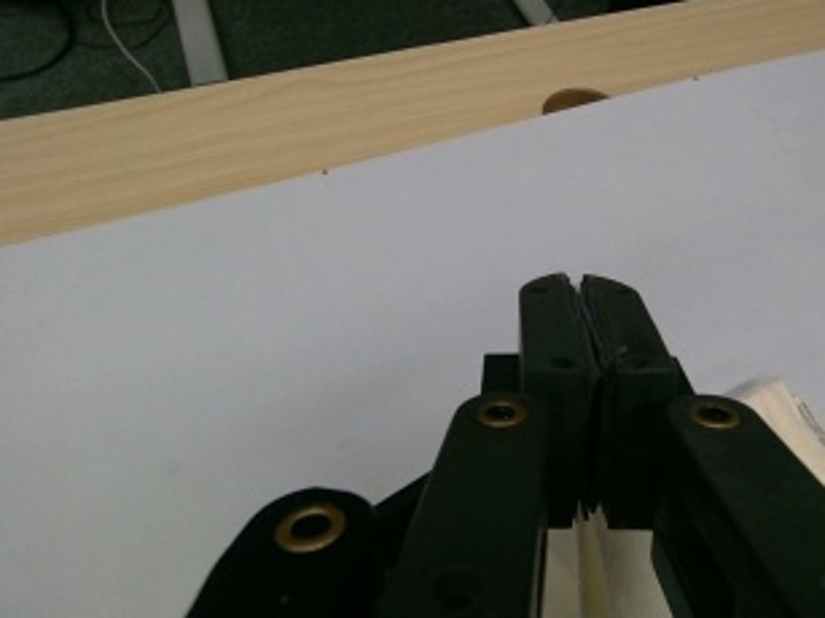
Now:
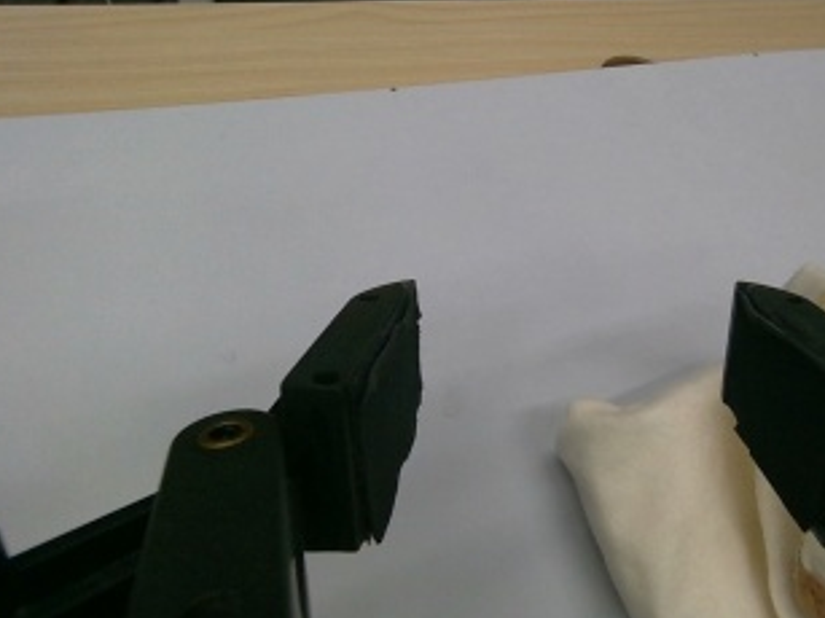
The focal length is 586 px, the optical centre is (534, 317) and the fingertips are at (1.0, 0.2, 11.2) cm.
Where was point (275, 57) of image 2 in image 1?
[223, 142]
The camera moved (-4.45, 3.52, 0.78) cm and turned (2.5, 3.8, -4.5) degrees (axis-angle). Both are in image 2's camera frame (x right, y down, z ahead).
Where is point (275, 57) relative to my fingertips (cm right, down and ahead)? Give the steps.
In image 1: (223, 142)
Lens distortion: small
Corrected for the turn = (223, 142) rotated by (-2.5, -3.8, 4.5) degrees = (190, 138)
Shift in x = 190 − 275 = -85 px
Pixels from centre = 190 − 534 = -344 px
Depth = (focal length × move right − pixels from centre × move ahead) / shift = (586 × (-4.45) − (-344) × 0.78) / (-85) = (-2607.7 − (-268.32)) / (-85) = -2339.38 / (-85) = 27.5 cm
Right of the camera ≈ -12.3 cm
Down from the camera ≈ -12.3 cm
Offset = (right, down, depth) − fingertips = (-12.3, -12.3, 27.5) − (1.0, 0.2, 11.2) = (-13.3, -12.5, 16.3) cm
Between the fingers? no
